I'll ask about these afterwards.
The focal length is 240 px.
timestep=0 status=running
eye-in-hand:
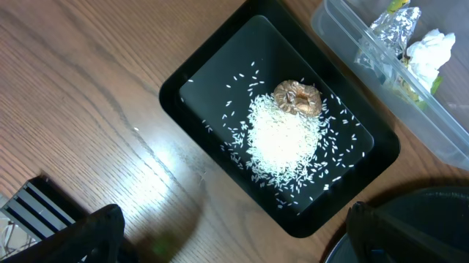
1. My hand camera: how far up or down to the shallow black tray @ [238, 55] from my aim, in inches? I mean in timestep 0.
1.0 up
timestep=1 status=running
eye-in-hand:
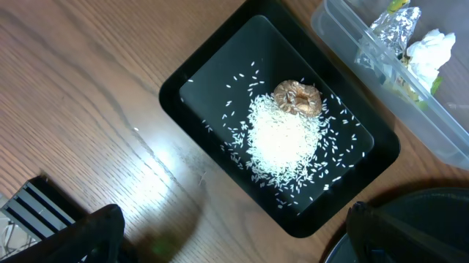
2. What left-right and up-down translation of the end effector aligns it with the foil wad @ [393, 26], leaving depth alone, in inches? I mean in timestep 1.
7.7 right, 2.4 up
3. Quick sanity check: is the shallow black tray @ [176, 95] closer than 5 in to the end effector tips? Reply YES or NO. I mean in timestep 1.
NO
